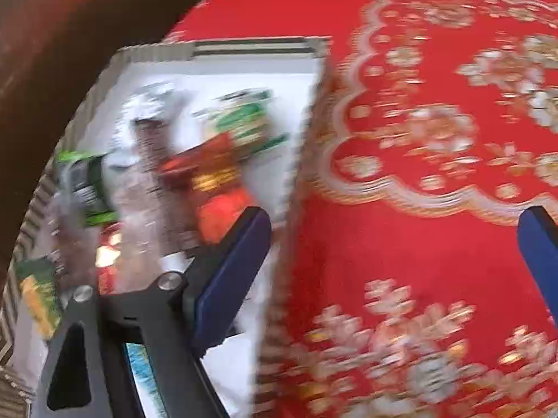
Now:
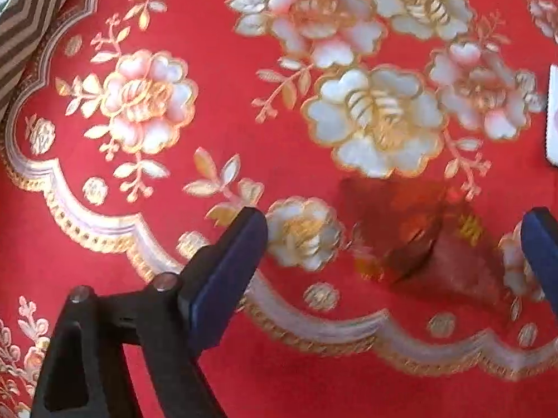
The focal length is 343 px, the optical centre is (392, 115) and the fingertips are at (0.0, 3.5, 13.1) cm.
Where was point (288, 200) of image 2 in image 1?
[542, 155]
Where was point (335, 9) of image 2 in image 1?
[514, 65]
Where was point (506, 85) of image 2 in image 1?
out of view
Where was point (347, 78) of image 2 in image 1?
[538, 96]
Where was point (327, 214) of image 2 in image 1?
out of view
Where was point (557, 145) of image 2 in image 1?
out of view
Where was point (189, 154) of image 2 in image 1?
[483, 147]
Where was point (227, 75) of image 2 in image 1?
[482, 107]
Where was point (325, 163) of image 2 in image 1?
[549, 134]
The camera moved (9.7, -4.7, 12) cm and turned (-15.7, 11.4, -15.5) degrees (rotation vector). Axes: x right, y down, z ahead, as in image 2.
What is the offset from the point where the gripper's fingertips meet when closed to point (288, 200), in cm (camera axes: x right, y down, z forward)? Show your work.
Same point in image 1: (542, 155)
Lens distortion: too large to triangulate
Depth by eye ≈ 12.4 cm
Right of the camera ≈ -4.0 cm
Down from the camera ≈ 3.3 cm
Offset = (right, down, depth) − fingertips = (-4.0, 3.3, 12.4) − (0.0, 3.5, 13.1) = (-4.0, -0.2, -0.7) cm
If I closed now, would that point be between the fingertips? maybe
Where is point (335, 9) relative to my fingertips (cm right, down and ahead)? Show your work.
Same point in image 1: (514, 65)
Lens distortion: too large to triangulate
Depth by eye ≈ 16.4 cm
Right of the camera ≈ -2.9 cm
Down from the camera ≈ -5.3 cm
Offset = (right, down, depth) − fingertips = (-2.9, -5.3, 16.4) − (0.0, 3.5, 13.1) = (-2.9, -8.8, 3.3) cm
If I closed now, would that point be between the fingertips? no
